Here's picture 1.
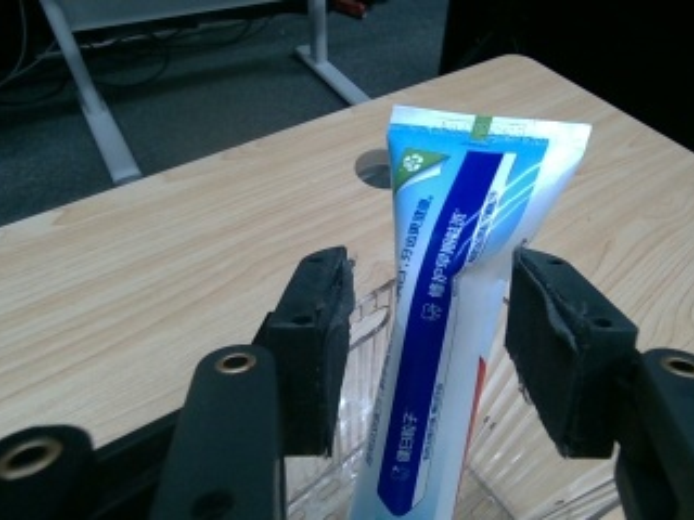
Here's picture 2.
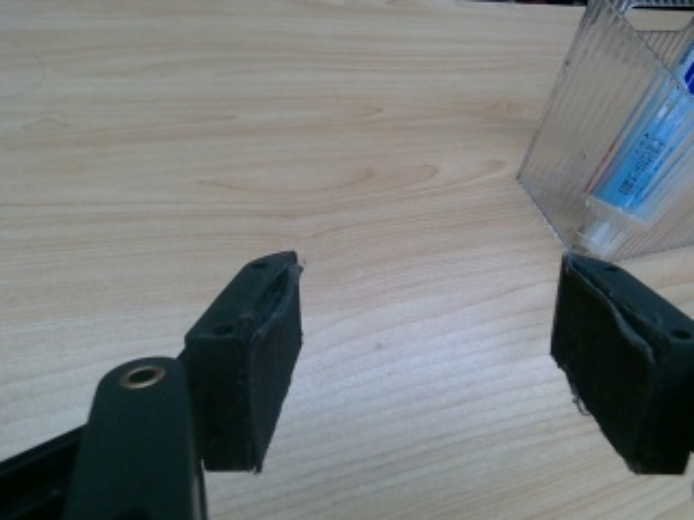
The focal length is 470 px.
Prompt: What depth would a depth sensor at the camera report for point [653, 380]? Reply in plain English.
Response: From the viewpoint of this photo, point [653, 380] is 6.6 cm away.

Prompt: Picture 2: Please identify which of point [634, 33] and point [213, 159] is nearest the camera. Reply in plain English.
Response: Of point [634, 33] and point [213, 159], the camera is closer to point [634, 33].

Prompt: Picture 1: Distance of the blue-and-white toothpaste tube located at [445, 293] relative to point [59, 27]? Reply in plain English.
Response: The Euclidean distance from point [59, 27] to the blue-and-white toothpaste tube located at [445, 293] measures 142.0 cm.

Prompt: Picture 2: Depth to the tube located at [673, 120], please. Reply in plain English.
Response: The range from the camera to the tube located at [673, 120] is 18.5 cm.

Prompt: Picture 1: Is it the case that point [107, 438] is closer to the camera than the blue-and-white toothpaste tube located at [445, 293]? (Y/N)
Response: N

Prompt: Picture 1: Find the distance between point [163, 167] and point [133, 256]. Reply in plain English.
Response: The distance separating point [163, 167] and point [133, 256] is roughly 105.8 cm.

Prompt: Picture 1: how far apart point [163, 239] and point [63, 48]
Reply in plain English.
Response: As the crow flies, point [163, 239] to point [63, 48] is 120.1 cm.

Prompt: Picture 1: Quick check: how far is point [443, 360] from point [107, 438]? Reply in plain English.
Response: Measured in 3D, the distance from point [443, 360] to point [107, 438] is 18.6 cm.

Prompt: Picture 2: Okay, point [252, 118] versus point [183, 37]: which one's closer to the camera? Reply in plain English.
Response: Between point [183, 37] and point [252, 118], the nearer to the camera turns out to be point [252, 118].

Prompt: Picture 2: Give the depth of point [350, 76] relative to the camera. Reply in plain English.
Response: The camera sees point [350, 76] at a depth of 34.6 cm.

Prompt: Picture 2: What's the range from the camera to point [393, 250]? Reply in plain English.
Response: The camera depth at point [393, 250] is 25.0 cm.

